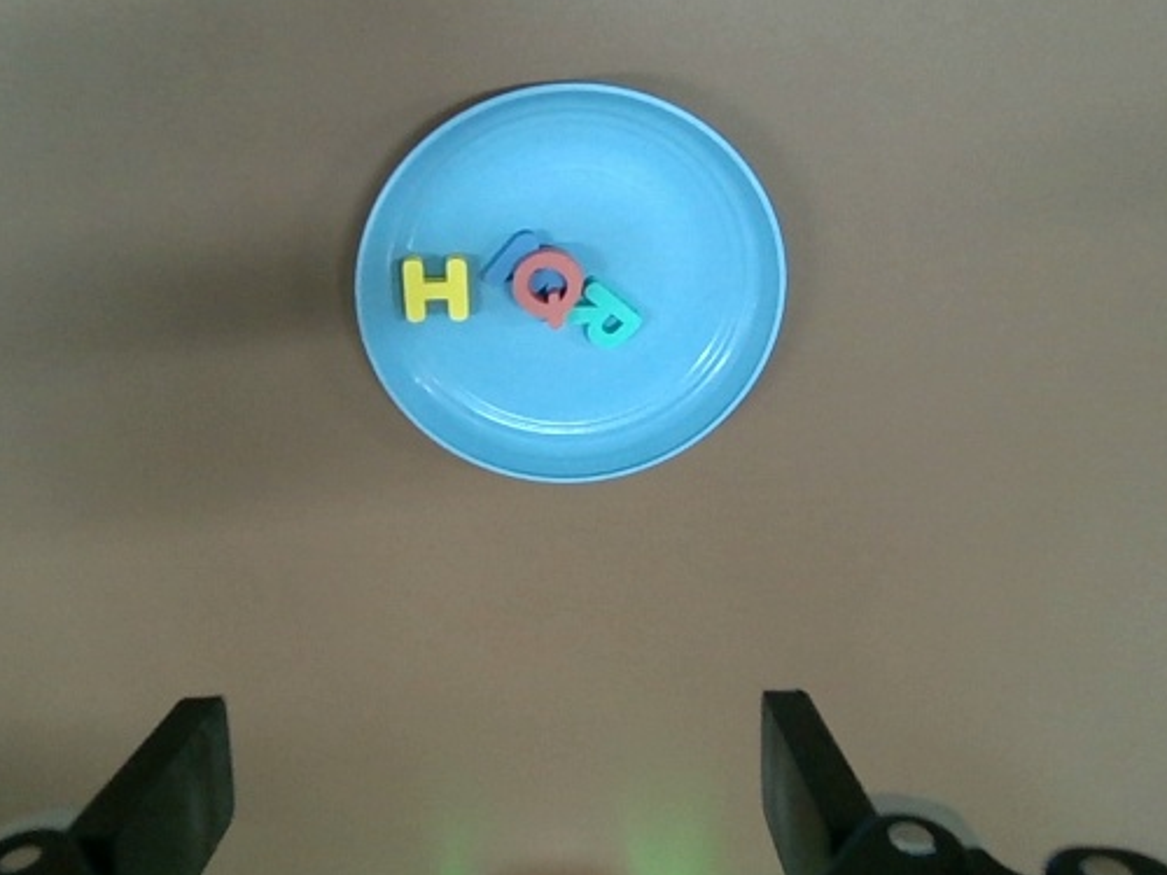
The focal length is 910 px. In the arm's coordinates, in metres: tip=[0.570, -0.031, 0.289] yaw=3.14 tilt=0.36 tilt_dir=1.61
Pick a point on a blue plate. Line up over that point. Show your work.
Blue plate: pixel (694, 190)
Going straight down, the gripper lands at: (517, 225)
Offset right in the image ≈ 0.081 m
Offset up in the image ≈ 0.015 m
Image right, in the arm's axes = (cos(yaw), sin(yaw)) = (cos(3.14), sin(3.14)) = (-1.000, 0.002)
Image up, in the arm's axes = (-sin(yaw), cos(yaw)) = (-0.002, -1.000)
Move = offset right × image right + offset up × image up = 0.081 × (-1.000, 0.002) + 0.015 × (-0.002, -1.000) = (-0.081, -0.015) m
Goal = tip + move = (0.570, -0.031) + (-0.081, -0.015) = (0.489, -0.046) m
Distance to move = √((-0.081)² + (-0.015)²) = 0.082 m
Lined up already (within 0.02 m)? 0.082 ≥ 0.02, so no
